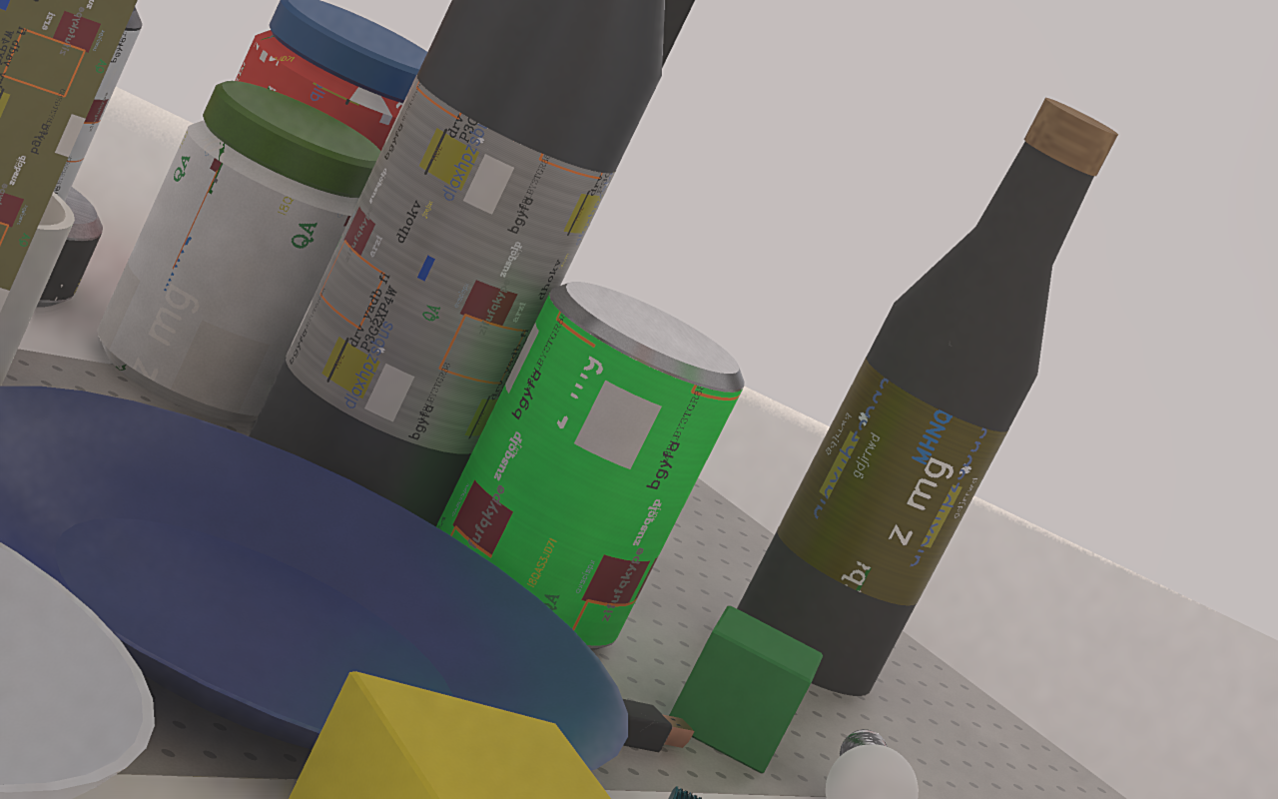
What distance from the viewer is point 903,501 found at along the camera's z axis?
1129 millimetres

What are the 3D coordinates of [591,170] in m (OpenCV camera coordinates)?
(-0.016, -0.077, 1.036)

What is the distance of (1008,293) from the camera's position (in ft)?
3.671

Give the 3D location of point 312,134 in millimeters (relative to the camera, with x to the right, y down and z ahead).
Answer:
(-117, -95, 1095)

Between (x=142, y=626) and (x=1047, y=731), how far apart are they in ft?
1.548

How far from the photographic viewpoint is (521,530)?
103.2 cm

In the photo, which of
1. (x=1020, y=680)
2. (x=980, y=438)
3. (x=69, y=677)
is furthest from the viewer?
(x=1020, y=680)

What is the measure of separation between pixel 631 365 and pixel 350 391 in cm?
10.0

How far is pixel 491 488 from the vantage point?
40.90 inches

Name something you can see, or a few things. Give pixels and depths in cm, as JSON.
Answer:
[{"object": "bottle", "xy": [926, 417], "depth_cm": 112.1}, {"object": "plate", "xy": [276, 574], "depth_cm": 97.6}]

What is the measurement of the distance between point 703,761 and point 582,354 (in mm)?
141

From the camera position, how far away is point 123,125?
1471 millimetres

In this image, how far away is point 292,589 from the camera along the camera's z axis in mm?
970

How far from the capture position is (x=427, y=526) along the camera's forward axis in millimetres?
1026

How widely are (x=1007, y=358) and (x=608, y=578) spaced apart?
0.182 m

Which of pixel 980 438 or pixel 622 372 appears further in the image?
pixel 980 438

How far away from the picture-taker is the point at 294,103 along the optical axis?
1.132 metres

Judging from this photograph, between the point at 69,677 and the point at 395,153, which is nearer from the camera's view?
the point at 69,677
